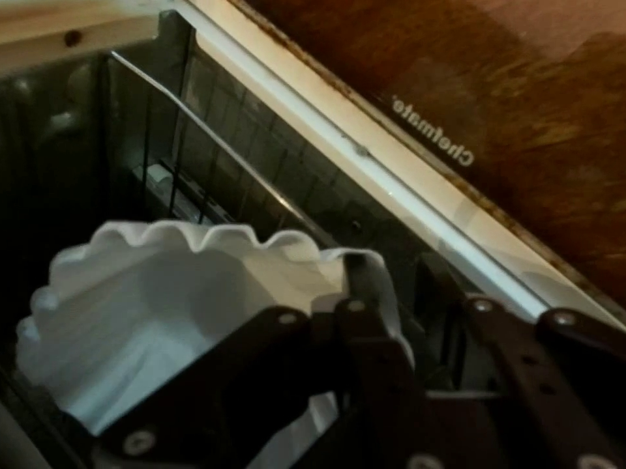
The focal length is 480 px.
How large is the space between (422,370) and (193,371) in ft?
0.57

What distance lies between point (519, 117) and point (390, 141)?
49 millimetres

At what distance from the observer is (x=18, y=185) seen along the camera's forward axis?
220 millimetres

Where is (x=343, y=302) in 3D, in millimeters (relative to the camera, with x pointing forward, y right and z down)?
(130, 8, 18)

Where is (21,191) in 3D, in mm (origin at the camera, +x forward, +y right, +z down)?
(224, -138, -20)

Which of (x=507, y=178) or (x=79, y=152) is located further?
(x=79, y=152)

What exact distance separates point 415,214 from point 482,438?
0.11 meters

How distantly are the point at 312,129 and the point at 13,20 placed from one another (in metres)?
0.12

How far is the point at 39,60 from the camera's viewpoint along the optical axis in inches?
7.37

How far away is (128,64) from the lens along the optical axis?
0.22m

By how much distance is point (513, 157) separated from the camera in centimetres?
19.3

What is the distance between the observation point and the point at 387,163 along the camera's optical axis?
19.3 cm

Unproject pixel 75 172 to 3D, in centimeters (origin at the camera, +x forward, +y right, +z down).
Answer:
(24.2, -12.1, -3.2)

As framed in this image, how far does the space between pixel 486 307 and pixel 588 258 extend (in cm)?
9.1

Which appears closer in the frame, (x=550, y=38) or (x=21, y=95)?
(x=550, y=38)

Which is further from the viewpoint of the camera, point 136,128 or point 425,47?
point 136,128

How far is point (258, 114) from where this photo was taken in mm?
235

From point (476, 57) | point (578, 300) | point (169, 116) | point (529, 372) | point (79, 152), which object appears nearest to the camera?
point (529, 372)

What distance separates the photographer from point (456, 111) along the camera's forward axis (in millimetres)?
200

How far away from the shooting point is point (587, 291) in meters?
0.16

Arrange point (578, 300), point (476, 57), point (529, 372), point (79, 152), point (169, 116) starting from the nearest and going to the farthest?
1. point (529, 372)
2. point (578, 300)
3. point (476, 57)
4. point (79, 152)
5. point (169, 116)

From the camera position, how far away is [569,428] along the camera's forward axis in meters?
0.08

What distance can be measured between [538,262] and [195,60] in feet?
0.61
